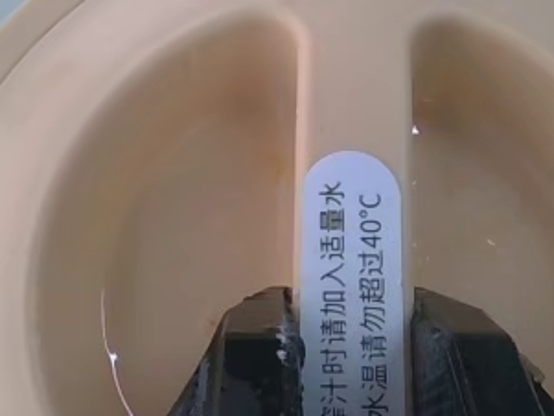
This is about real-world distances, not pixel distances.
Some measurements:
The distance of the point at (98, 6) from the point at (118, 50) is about 1 centimeter.
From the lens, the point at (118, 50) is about 11 centimeters away.
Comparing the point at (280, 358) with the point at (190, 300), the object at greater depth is the point at (190, 300).
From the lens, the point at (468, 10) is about 11 centimeters away.
